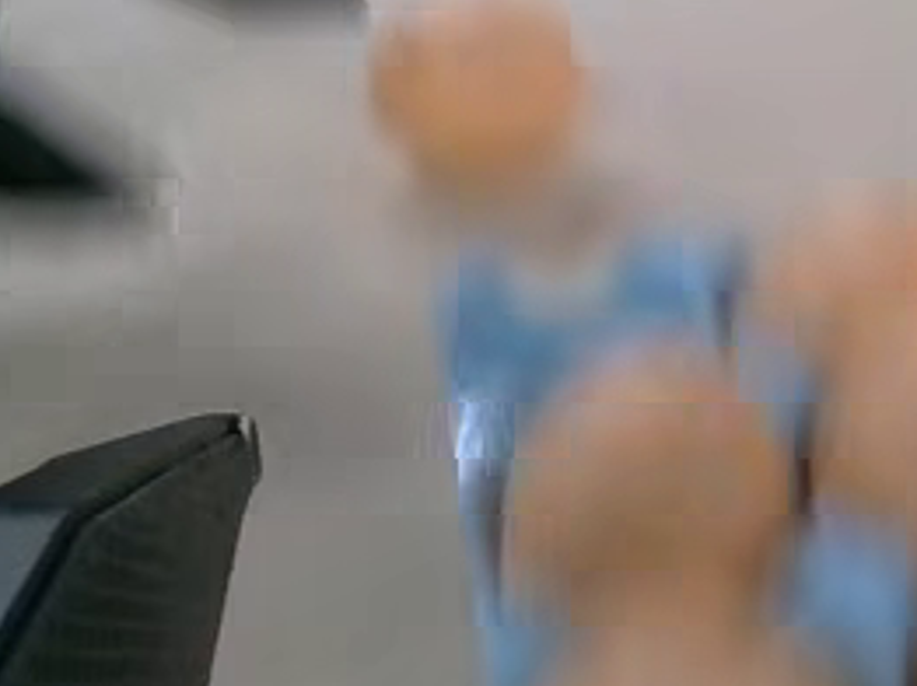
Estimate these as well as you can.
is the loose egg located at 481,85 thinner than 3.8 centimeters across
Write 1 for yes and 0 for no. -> 0
